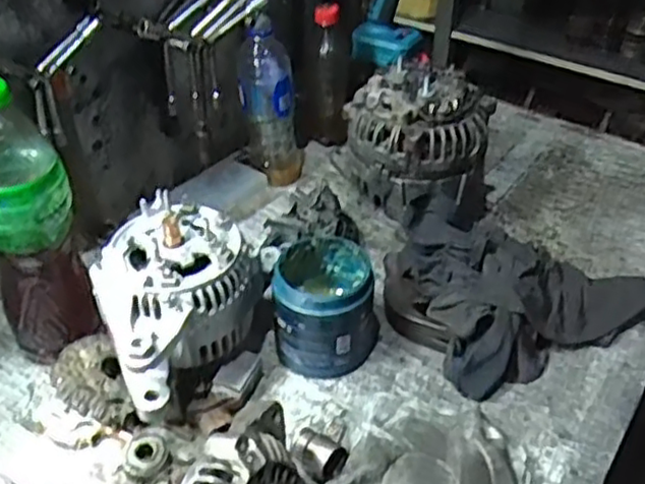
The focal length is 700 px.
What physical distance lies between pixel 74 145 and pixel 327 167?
1.055 ft

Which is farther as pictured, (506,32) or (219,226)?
(506,32)

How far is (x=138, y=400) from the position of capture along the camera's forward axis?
0.57 metres

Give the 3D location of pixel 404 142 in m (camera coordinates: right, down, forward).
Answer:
(0.086, -0.104, 0.730)

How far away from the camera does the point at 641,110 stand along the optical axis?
167.1 centimetres

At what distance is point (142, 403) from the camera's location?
1.877ft

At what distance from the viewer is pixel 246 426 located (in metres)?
0.49

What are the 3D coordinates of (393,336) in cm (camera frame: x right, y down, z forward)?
(7.1, 9.4, 70.5)

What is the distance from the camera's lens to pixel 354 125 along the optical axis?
761 millimetres

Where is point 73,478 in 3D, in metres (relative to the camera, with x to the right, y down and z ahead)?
(-0.200, 0.190, 0.582)

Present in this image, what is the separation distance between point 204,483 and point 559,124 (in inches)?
30.65

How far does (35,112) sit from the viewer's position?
0.64 meters

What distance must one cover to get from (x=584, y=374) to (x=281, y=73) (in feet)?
1.53

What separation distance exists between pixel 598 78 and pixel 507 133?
760mm

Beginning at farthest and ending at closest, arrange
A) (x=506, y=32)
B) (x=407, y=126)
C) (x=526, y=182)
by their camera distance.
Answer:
1. (x=506, y=32)
2. (x=526, y=182)
3. (x=407, y=126)

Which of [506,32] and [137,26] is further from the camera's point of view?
[506,32]

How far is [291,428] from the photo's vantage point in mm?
620

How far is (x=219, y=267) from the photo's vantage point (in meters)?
0.58

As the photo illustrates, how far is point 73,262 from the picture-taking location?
2.137ft

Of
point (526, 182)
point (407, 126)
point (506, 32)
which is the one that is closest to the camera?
point (407, 126)

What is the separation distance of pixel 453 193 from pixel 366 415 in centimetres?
27.0

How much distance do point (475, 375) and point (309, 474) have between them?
0.573ft

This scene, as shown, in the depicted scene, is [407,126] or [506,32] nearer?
[407,126]
